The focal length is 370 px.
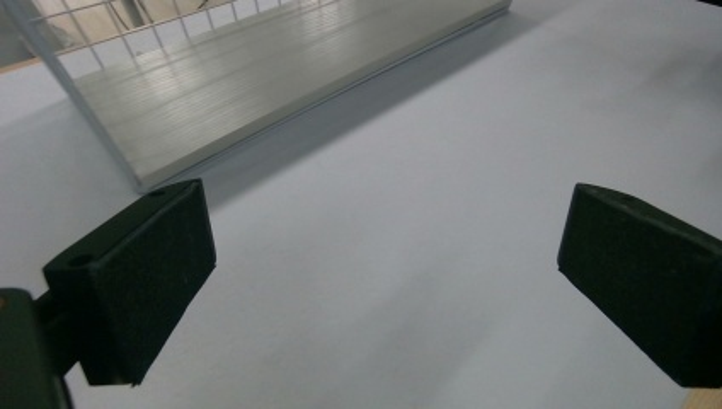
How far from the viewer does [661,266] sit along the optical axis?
0.068 m

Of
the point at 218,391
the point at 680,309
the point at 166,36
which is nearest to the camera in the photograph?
the point at 680,309

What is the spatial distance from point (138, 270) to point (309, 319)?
0.123 m

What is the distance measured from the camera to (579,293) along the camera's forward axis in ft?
0.617

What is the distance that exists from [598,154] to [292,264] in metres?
0.219

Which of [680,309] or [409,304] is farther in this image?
[409,304]

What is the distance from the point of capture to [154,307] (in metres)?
0.070

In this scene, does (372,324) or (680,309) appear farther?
(372,324)

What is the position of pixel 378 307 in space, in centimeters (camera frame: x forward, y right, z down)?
(18.4, 0.9, 5.1)

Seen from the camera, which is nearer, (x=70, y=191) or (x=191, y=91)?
(x=70, y=191)

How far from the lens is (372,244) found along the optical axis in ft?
0.685

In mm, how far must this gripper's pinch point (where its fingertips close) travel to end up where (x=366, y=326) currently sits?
88

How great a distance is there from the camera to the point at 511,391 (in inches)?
6.27

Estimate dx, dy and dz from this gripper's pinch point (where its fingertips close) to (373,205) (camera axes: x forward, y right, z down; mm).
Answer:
(116, -2, -2)

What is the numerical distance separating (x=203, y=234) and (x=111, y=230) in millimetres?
21

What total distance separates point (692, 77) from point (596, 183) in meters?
0.177

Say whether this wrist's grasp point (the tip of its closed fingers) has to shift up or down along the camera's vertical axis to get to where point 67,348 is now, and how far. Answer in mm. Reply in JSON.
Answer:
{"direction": "down", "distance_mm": 21}

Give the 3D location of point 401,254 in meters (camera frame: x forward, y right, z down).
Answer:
(0.204, 0.022, 0.028)

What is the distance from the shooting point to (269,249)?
207 millimetres

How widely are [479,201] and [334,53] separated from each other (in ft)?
0.598

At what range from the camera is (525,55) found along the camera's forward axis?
33.9cm

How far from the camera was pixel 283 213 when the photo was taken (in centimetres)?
22.4

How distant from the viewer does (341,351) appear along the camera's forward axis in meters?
0.171

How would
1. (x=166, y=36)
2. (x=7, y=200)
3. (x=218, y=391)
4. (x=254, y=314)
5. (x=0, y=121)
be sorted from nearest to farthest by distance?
(x=218, y=391) → (x=254, y=314) → (x=7, y=200) → (x=0, y=121) → (x=166, y=36)

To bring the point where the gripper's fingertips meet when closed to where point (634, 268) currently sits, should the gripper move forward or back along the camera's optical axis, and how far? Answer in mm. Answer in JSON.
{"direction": "back", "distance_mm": 38}

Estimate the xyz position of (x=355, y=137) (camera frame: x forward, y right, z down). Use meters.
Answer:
(0.269, -0.005, -0.049)
